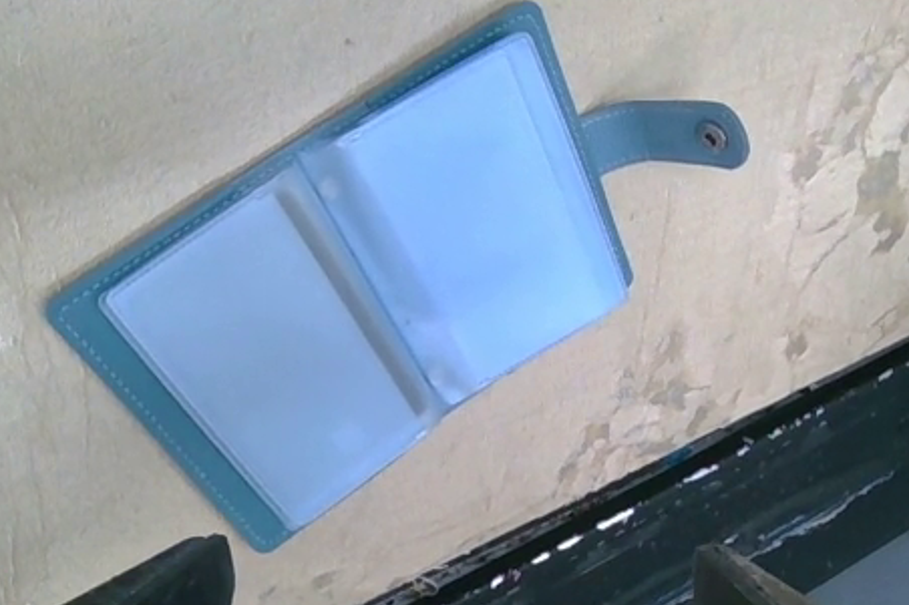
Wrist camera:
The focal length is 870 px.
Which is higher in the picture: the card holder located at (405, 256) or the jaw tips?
the card holder located at (405, 256)
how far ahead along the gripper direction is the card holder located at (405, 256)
12.4 cm
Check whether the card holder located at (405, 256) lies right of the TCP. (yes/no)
no
